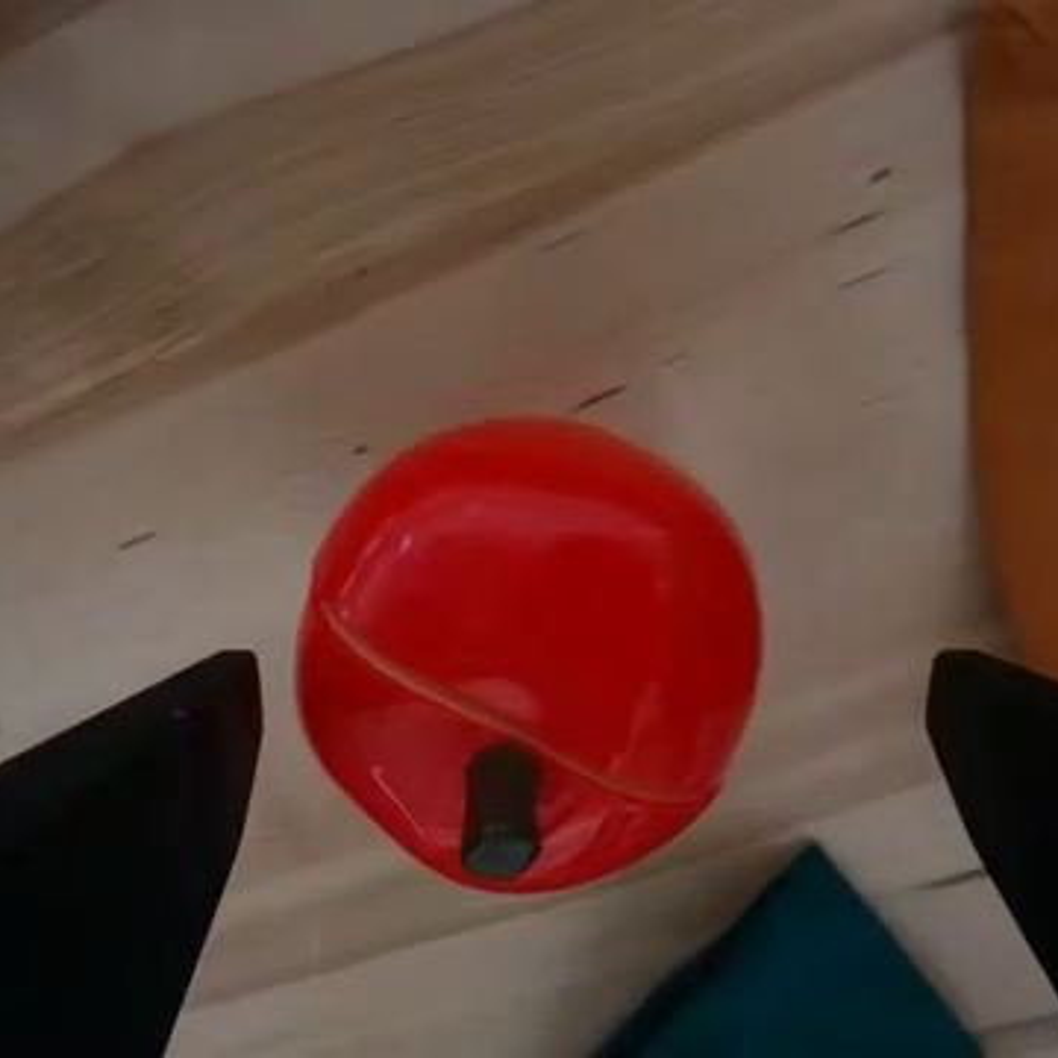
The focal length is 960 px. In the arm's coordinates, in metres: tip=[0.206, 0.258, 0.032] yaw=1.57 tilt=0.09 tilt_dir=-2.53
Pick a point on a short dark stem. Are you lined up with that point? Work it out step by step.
Short dark stem: at (501, 809)
Spot straight below the gripper: (602, 704)
Offset right in the image ~ -0.010 m
Offset up in the image ~ -0.003 m
Image right, in the arm's axes = (cos(yaw), sin(yaw)) = (cos(1.57), sin(1.57)) = (0.001, 1.000)
Image up, in the arm's axes = (-sin(yaw), cos(yaw)) = (-1.000, 0.001)
Move = offset right * image right + offset up * image up = -0.010 * (0.001, 1.000) + (-0.003) * (-1.000, 0.001) = (0.003, -0.010) m
Target = tip + move = (0.206, 0.258) + (0.003, -0.010) = (0.209, 0.248) m
Distance to move = sqrt(0.003**2 + (-0.010)**2) = 0.010 m
Lined up (within 0.02 m)? 0.010 < 0.02, so yes
